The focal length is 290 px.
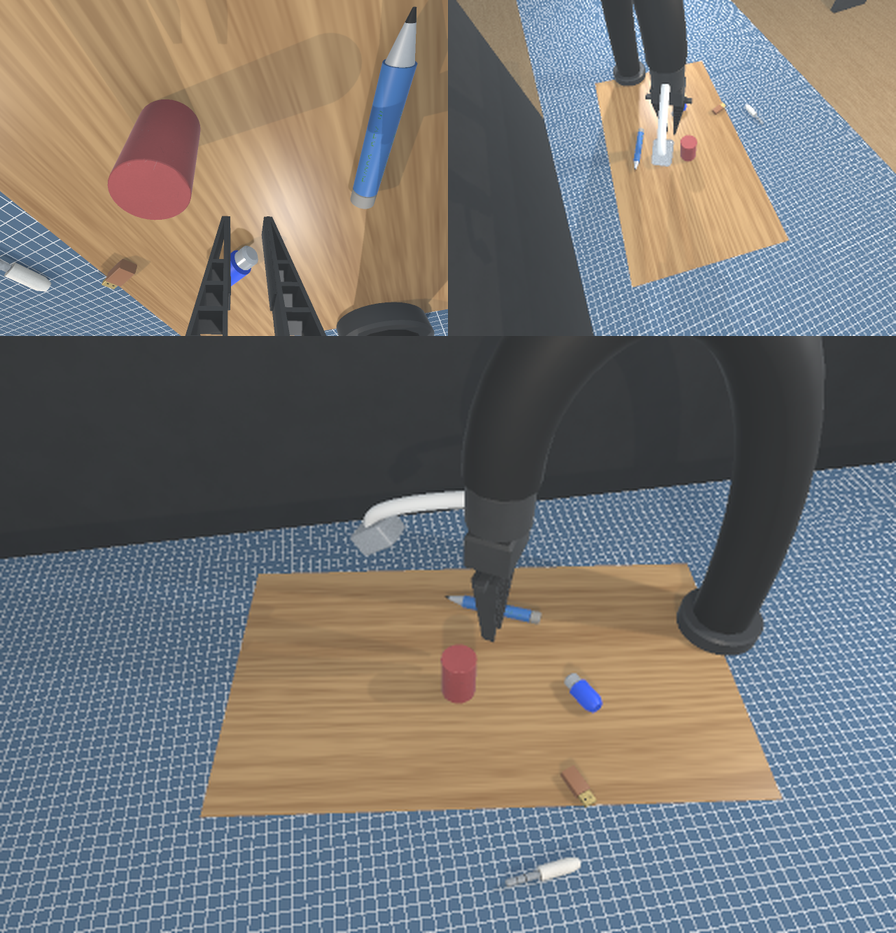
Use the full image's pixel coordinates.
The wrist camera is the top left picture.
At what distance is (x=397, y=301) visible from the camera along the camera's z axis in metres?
0.29

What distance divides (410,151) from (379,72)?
5.9cm

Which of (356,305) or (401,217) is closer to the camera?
(401,217)

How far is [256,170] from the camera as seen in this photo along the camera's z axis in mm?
188

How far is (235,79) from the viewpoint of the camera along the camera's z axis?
151 mm

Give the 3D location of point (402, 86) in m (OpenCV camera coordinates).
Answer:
(0.083, -0.038, 0.137)

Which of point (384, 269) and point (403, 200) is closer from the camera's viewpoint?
point (403, 200)

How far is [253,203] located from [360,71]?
4.16 inches

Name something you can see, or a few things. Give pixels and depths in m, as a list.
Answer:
- marker (386,114): 0.147 m
- cylinder (157,162): 0.117 m
- plug (242,262): 0.221 m

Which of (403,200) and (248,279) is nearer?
(403,200)

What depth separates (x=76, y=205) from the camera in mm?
209

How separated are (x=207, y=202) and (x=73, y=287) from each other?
6.87 inches

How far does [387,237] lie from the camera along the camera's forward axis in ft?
0.75

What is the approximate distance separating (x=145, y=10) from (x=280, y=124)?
3.49 inches

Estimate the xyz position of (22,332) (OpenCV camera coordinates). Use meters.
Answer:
(-0.234, 0.191, 0.342)

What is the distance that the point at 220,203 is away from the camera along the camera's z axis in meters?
0.21

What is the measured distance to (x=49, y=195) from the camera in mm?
203

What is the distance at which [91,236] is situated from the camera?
0.23 meters
